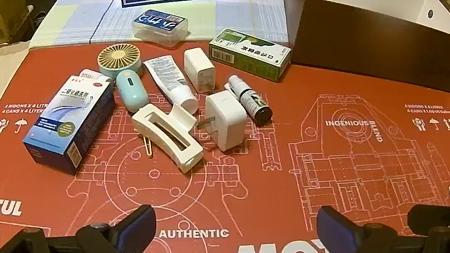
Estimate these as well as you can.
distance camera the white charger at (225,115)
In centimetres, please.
32 cm
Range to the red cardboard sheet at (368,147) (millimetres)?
384 mm
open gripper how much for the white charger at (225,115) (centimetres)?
6 cm
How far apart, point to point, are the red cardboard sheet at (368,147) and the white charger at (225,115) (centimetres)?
20 cm
